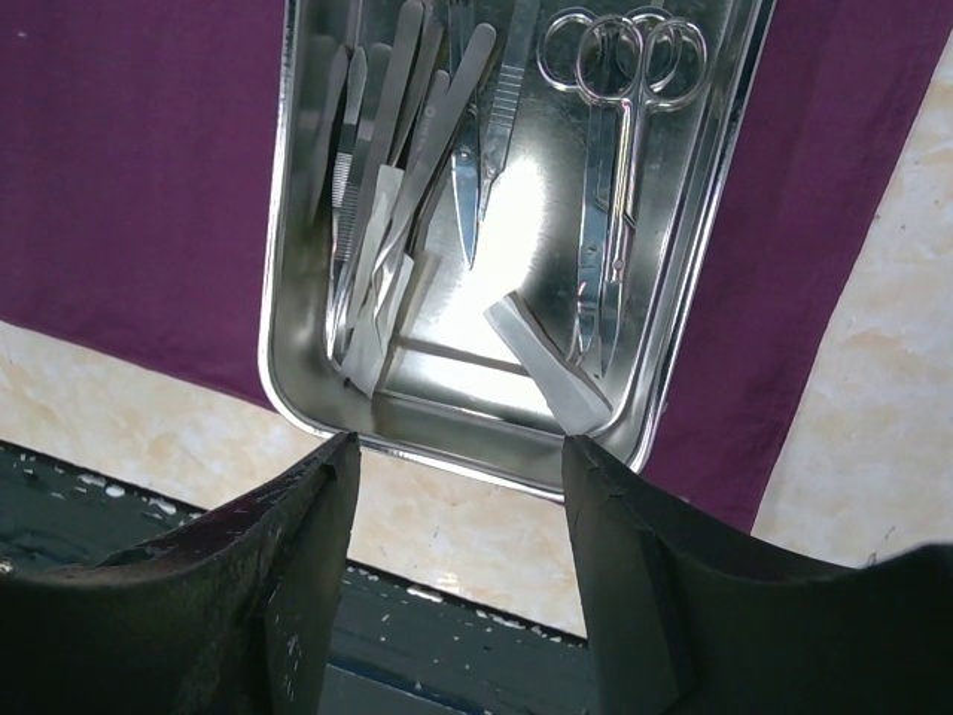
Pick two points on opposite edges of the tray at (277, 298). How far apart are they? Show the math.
Real size: about 16.2 cm
Edges: (270, 217), (705, 254)
Size in pixels = sqrt((705 - 270)^2 + (254 - 217)^2) = 437 px
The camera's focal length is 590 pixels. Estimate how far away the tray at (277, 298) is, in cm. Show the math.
Distance from the camera = focal length * real size / size in pixels = 590 * 16.2 / 437 = 21.9 cm
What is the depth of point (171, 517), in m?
0.329
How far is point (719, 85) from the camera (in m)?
0.216
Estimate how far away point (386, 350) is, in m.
0.267
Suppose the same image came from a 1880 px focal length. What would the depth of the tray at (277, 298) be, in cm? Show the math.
Distance from the camera = focal length * real size / size in pixels = 1880 * 16.2 / 437 = 69.7 cm
